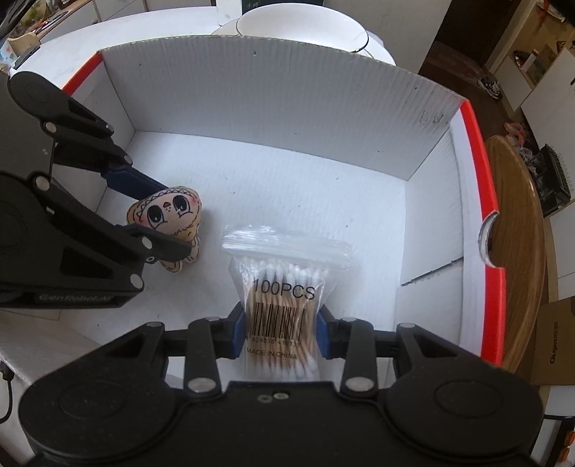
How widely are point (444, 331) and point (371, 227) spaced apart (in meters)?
0.11

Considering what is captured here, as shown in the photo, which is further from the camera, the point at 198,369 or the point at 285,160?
the point at 285,160

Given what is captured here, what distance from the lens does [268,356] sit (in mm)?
127

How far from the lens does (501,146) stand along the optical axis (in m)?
0.25

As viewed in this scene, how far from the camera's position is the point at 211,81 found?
0.16 meters

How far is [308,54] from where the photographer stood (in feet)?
0.43

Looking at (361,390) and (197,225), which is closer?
(361,390)

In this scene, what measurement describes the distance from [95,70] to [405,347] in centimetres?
25.7

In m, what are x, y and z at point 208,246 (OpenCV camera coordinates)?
(-0.054, 0.002, 0.193)

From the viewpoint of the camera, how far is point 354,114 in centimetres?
16.9

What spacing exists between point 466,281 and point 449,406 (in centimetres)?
8.5

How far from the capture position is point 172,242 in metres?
0.14

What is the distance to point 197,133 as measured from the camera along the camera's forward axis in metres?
0.22

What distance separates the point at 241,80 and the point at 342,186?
0.12 meters

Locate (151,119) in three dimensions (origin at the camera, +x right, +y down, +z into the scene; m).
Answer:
(-0.121, -0.117, 0.208)

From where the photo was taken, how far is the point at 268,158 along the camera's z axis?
0.22 metres

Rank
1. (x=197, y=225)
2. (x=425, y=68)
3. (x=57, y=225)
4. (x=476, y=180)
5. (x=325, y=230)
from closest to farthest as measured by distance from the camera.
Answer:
(x=57, y=225) < (x=476, y=180) < (x=197, y=225) < (x=325, y=230) < (x=425, y=68)

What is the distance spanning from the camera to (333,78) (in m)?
0.14

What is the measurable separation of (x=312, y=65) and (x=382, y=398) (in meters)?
0.17

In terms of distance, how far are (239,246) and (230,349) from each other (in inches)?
2.48

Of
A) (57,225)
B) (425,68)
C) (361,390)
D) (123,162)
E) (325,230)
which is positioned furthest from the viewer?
(425,68)

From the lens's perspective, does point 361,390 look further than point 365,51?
No

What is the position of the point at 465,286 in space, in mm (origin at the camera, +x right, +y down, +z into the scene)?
(88, 20, 106)
